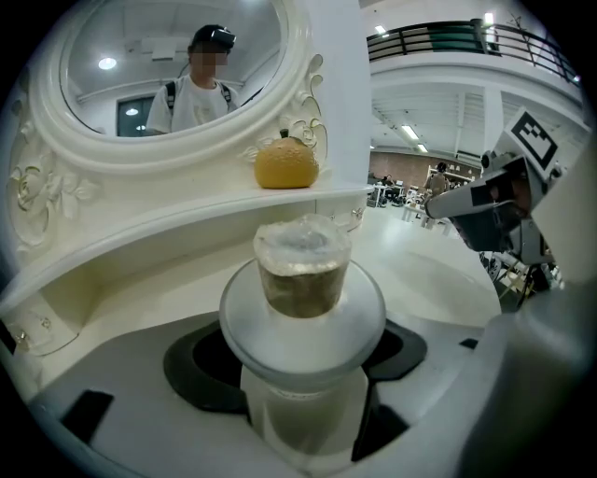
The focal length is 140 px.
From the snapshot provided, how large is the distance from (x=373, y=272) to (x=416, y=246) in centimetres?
15.1

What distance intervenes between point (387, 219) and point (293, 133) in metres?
0.33

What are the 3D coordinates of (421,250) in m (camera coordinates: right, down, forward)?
(0.233, 0.023, 0.220)

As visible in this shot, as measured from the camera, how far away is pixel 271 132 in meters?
0.22

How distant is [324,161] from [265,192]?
9.12 inches

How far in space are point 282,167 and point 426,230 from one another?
0.41m

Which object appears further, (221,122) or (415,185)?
(415,185)

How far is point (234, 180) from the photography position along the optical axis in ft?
0.71

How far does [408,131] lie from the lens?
2778 mm

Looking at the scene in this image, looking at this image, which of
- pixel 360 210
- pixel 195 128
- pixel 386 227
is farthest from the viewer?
pixel 386 227

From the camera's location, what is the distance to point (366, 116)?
0.43 metres

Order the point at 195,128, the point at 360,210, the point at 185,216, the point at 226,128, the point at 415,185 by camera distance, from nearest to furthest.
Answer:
the point at 185,216
the point at 195,128
the point at 226,128
the point at 360,210
the point at 415,185

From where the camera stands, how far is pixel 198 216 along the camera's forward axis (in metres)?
0.11

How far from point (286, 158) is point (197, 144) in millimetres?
132

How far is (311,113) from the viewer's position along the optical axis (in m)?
0.25

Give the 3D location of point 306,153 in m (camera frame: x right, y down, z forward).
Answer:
(0.010, -0.119, 0.180)

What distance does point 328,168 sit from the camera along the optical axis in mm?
351

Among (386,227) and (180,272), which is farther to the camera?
(386,227)

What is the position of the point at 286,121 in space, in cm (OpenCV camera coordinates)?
(-2.4, -22.8, 22.8)

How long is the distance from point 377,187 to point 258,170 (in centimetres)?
551.9

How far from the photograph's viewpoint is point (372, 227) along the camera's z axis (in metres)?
0.31

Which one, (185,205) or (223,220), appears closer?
(185,205)

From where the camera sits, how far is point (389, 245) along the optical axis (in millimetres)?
239
